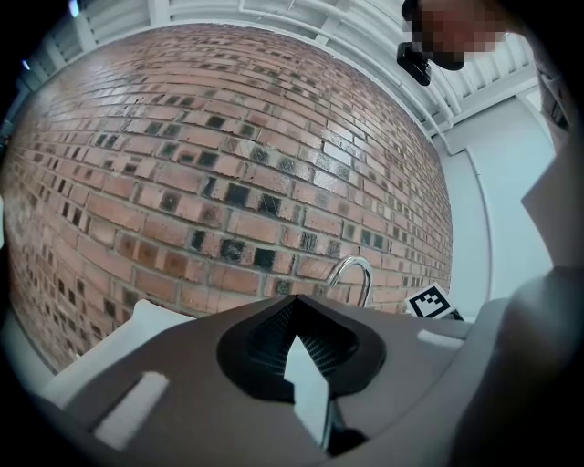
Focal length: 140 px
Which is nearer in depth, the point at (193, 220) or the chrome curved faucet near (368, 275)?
point at (193, 220)

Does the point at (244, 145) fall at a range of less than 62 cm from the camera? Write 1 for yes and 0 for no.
1

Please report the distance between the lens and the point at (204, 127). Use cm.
27.4

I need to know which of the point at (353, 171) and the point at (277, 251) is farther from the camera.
point at (353, 171)

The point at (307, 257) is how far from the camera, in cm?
33.9

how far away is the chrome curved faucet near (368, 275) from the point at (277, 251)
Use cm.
22.6

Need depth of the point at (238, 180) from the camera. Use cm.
29.9

